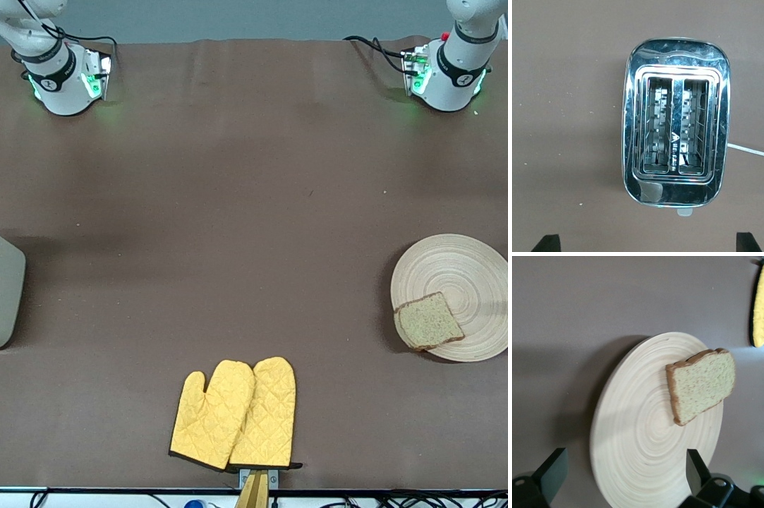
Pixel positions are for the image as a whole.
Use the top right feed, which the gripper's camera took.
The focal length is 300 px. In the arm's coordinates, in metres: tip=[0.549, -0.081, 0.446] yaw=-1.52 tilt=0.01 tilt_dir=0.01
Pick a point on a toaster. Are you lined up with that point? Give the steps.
Toaster: pixel (675, 133)
Going straight down, the gripper lands at: (659, 149)
Error right in the picture ≈ 0.023 m
Error up in the picture ≈ 0.028 m
Picture right, in the arm's axes = (cos(yaw), sin(yaw)) = (cos(-1.52), sin(-1.52)) = (0.051, -0.999)
Picture up, in the arm's axes = (-sin(yaw), cos(yaw)) = (0.999, 0.051)
Move = error right × picture right + error up × picture up = 0.023 × (0.051, -0.999) + 0.028 × (0.999, 0.051) = (0.029, -0.022) m
Goal = tip + move = (0.549, -0.081) + (0.029, -0.022) = (0.578, -0.103) m
Length of the move = √(0.029² + (-0.022)²) = 0.036 m
Lined up (within 0.02 m)? 0.036 ≥ 0.02, so no
